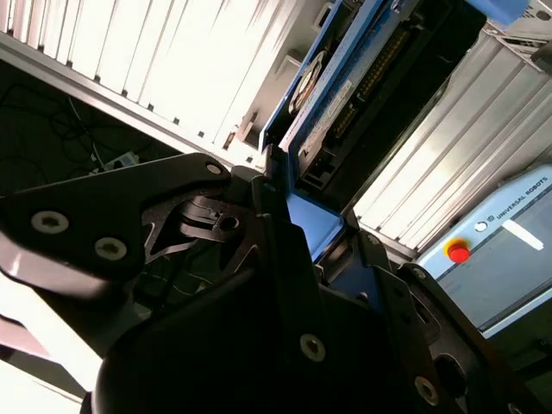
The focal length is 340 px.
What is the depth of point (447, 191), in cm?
52.4
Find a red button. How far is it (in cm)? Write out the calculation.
Position in the image: (459, 254)
Endpoints: (451, 245), (466, 260)
Size in the image = √((466 − 451)² + (260 − 245)²) = 21 px
Actual size ≈ 3.2 cm
Distance from the camera = focal length × actual size ÷ size in the image = 340 × 3.2 ÷ 21 = 51.8 cm
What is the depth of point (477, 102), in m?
0.46
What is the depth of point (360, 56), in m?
0.13
